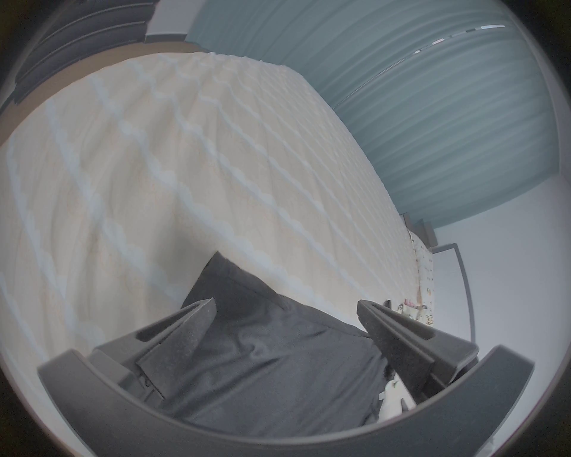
Q: Calculate the distance from the point at (x=244, y=111) to the point at (x=284, y=271). In mm, please.
A: 294 mm.
Q: When you look at this picture and think about how far things are from the camera, which would you say is nearer, the point at (x=284, y=271) or the point at (x=303, y=189)?
A: The point at (x=284, y=271).
Q: what is distance between the point at (x=365, y=149) and the point at (x=303, y=189)
In mm, please.
A: 1235 mm.
Q: Could you tell me how far apart the point at (x=308, y=322) and the point at (x=260, y=314) really are? In mm, please.
A: 76 mm.
Q: distance camera the point at (x=260, y=314)
In mm, please.
A: 146 mm.
Q: How big is the depth gap between the point at (x=244, y=111) and the point at (x=308, y=322)? In mm, please.
A: 65 mm.
